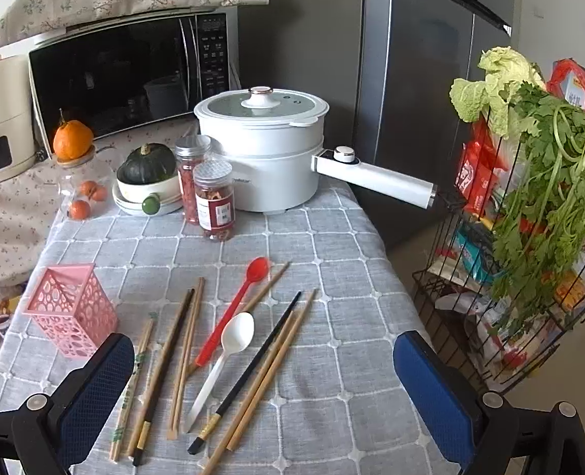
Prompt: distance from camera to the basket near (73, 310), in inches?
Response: I'd estimate 9.6 in.

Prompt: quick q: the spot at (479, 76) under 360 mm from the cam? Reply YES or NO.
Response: NO

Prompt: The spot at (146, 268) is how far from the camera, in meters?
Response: I'd say 0.432 m.

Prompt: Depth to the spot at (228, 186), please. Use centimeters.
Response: The camera is 44.1 cm from the spot at (228, 186).

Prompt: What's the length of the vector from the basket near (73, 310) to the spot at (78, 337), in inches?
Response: Somewhere around 2.0 in.

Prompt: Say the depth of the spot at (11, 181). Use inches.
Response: Depth: 19.3 in.

